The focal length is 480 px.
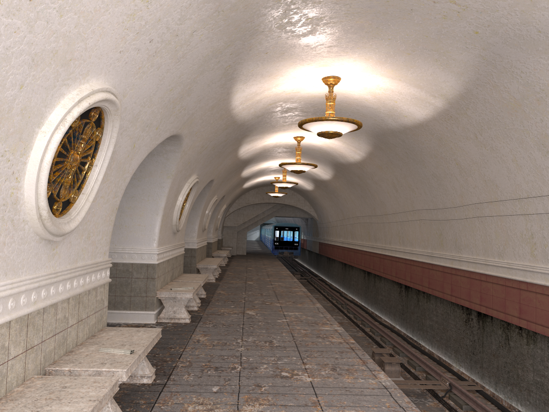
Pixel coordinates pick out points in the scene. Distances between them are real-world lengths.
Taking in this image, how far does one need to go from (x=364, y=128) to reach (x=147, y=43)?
274 inches

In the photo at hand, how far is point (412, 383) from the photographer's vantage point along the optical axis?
876 centimetres

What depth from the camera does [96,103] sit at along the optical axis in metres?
3.40

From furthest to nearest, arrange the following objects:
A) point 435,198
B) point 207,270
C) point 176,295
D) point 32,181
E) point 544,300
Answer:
point 207,270 > point 435,198 > point 176,295 > point 544,300 > point 32,181

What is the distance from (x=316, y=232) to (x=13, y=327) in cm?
2597

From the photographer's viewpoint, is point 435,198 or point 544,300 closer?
point 544,300

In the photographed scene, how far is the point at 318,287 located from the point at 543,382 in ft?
51.4

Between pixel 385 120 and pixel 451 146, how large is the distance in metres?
1.48

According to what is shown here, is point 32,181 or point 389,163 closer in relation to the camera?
point 32,181

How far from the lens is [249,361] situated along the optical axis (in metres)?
5.77

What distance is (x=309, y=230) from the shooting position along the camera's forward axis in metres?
32.0

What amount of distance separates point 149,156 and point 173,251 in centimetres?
283

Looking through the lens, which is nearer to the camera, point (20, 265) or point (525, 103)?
point (20, 265)

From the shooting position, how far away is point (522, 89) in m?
5.51

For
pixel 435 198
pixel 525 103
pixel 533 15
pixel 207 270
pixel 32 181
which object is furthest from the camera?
pixel 207 270

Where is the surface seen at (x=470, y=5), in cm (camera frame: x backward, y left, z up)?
(-469, -194, 198)

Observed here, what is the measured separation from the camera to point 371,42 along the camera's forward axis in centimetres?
600

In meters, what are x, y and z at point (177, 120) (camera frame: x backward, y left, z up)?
(-5.89, 1.21, 1.05)

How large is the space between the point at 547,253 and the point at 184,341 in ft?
16.8

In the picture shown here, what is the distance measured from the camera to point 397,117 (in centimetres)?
852

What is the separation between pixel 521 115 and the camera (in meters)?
5.88

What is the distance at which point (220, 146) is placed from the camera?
9.61m

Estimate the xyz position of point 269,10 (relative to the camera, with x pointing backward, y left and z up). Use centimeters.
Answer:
(-470, 5, 193)
